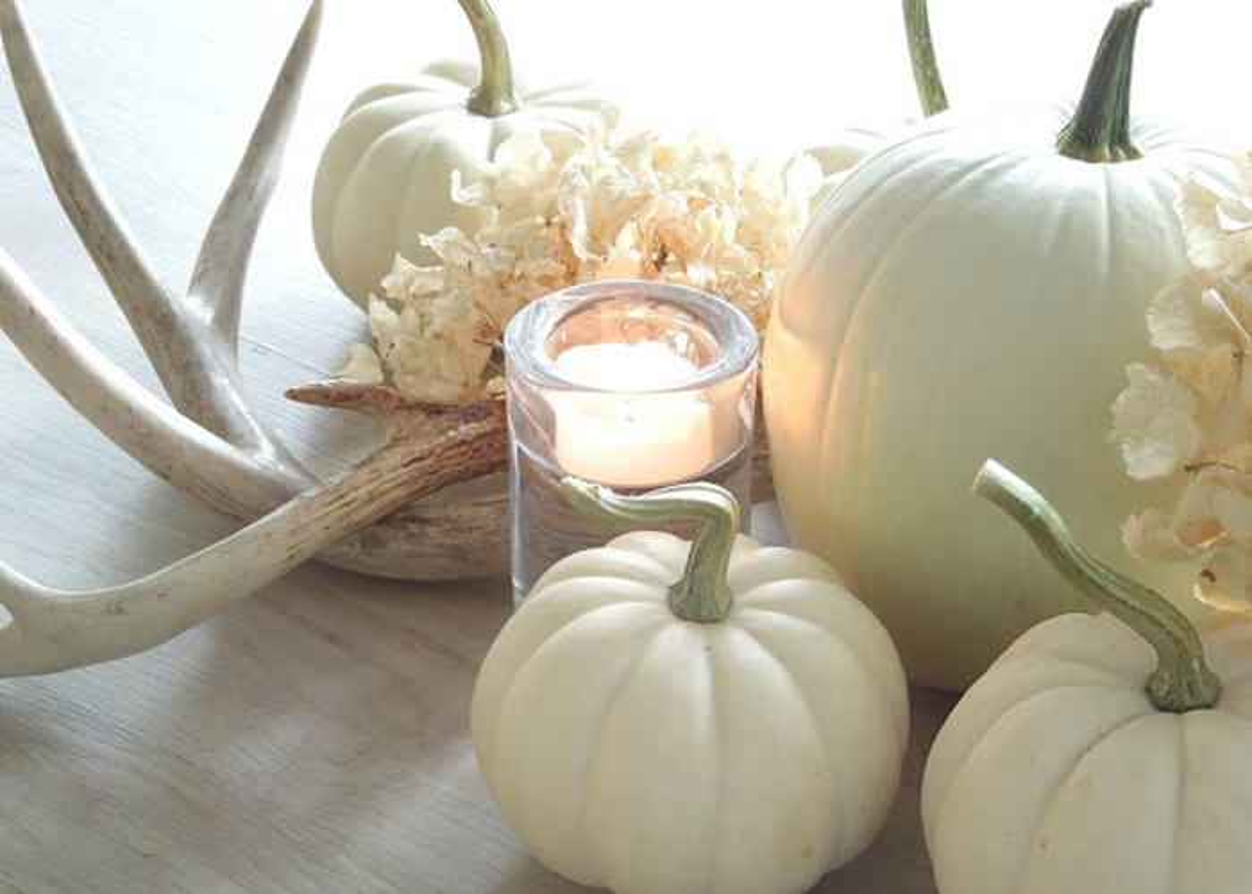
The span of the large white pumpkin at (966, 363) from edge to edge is 143 millimetres.
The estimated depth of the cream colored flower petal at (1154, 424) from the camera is 658 millimetres.
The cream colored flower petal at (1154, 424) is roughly 25 millimetres across.
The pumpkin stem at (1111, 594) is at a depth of 635 millimetres.
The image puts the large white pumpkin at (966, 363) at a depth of 694 millimetres.
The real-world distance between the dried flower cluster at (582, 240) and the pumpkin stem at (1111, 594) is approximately 227 millimetres.
